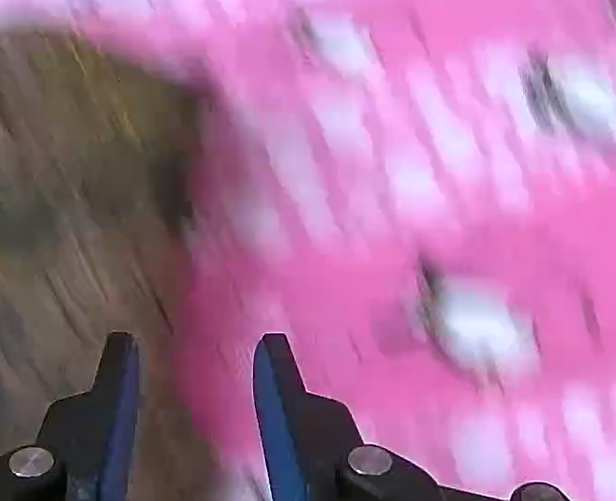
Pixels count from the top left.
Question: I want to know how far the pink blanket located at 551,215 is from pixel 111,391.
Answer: about 17.3 centimetres

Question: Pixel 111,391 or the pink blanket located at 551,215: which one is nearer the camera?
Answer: pixel 111,391

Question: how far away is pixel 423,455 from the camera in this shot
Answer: about 17.4 centimetres

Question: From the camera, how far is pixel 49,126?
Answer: about 20.8 centimetres

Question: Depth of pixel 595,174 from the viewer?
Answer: about 21.1 centimetres

